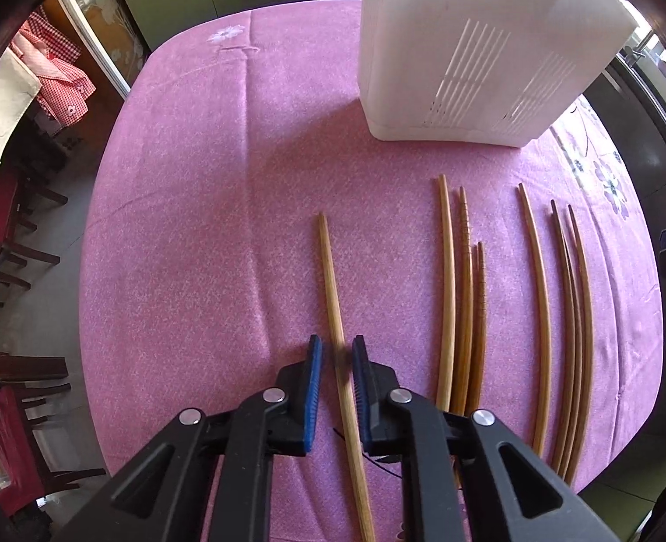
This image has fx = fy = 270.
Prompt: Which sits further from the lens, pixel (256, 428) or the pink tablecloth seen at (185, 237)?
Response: The pink tablecloth seen at (185, 237)

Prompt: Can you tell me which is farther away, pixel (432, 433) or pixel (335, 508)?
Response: Pixel (335, 508)

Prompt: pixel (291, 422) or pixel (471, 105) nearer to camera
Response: Pixel (291, 422)

